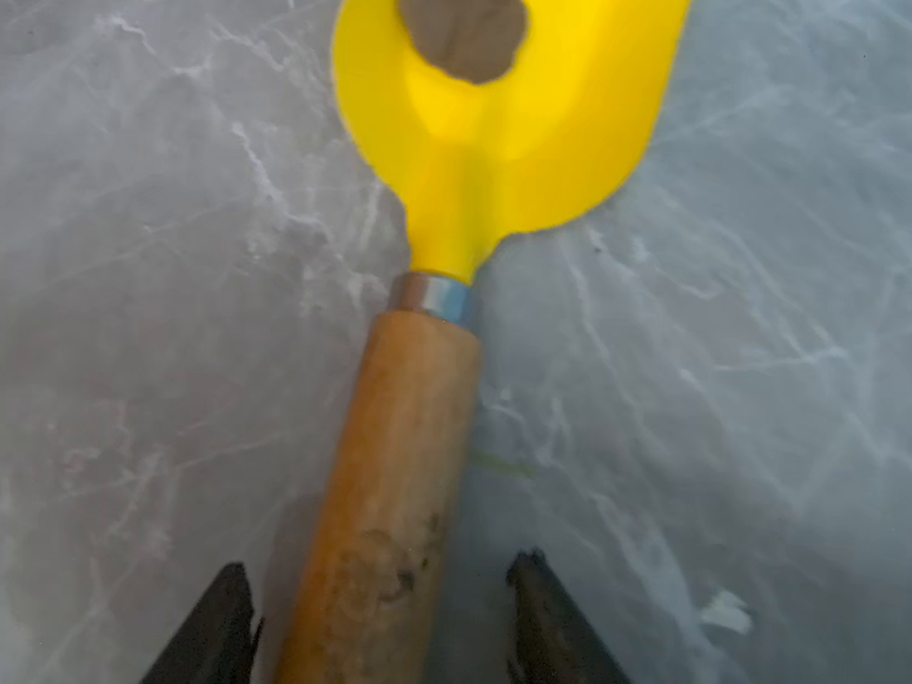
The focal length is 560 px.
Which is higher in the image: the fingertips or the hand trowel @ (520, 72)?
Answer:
the hand trowel @ (520, 72)
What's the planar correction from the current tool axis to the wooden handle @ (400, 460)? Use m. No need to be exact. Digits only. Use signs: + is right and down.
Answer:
+0.00, -0.02
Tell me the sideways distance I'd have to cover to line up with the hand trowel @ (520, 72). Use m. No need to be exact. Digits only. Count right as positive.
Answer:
+0.03
